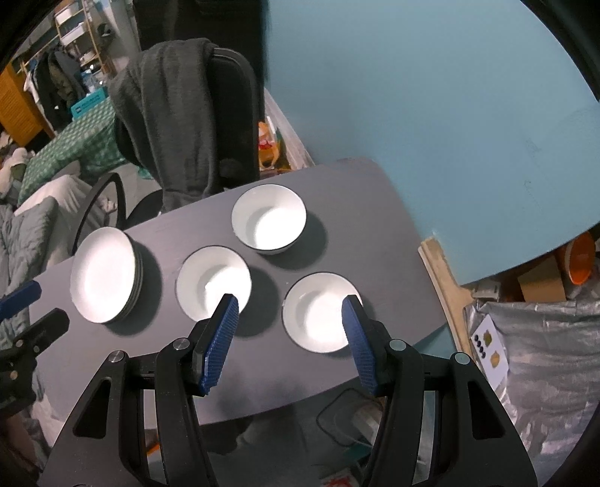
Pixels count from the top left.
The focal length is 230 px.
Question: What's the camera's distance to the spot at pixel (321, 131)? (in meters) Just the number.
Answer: 0.634

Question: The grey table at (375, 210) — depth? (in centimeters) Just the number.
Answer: 40.0

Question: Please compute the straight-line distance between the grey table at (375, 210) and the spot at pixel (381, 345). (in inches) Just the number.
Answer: 14.2

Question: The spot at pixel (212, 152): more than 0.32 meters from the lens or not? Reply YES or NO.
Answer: YES

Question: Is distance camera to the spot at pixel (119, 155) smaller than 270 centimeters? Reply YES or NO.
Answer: YES

